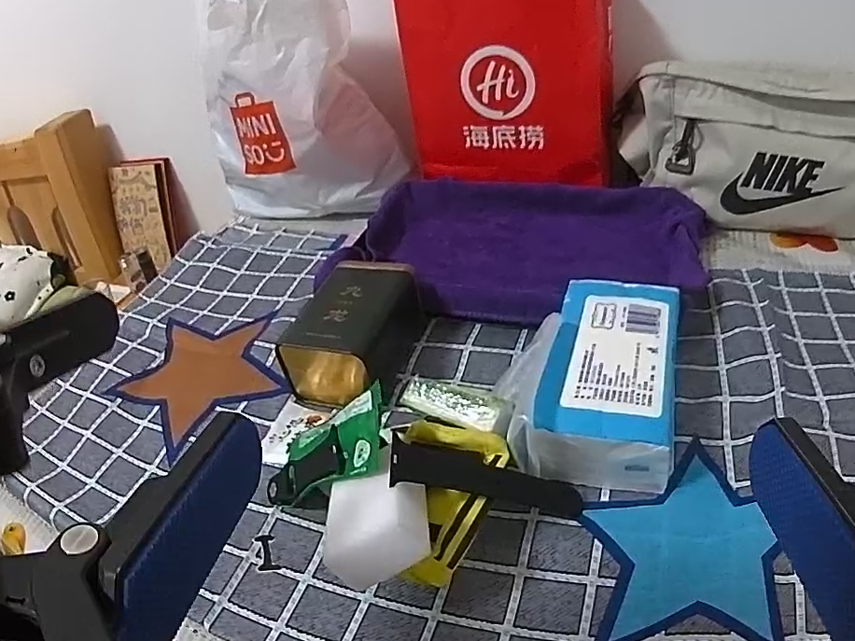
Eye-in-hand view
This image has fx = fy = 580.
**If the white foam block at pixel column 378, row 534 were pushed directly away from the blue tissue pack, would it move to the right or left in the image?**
Left.

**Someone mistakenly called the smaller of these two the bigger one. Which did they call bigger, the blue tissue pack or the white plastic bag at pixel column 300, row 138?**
The blue tissue pack.

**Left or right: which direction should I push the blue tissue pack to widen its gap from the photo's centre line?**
Right.

